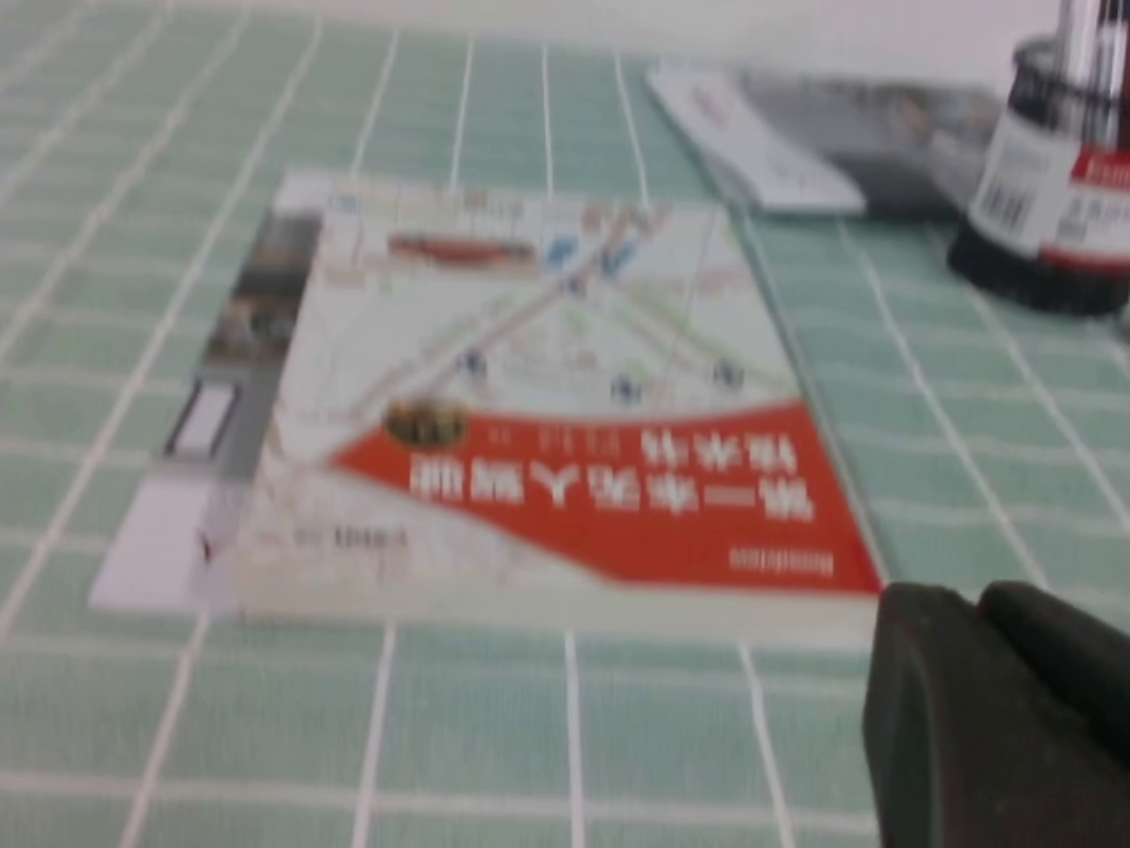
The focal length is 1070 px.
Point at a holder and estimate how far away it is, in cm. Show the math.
Position in the image: (1060, 196)
Opposite edges: (1038, 37), (1038, 308)
Span in pixels = 308 - 37 = 271 px
True span ≈ 12.2 cm
Depth = focal length · true span / span in pixels = 1070 · 12.2 / 271 = 48.2 cm
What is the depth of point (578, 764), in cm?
26.3
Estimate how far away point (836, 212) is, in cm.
55.7
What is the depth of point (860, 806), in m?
0.262
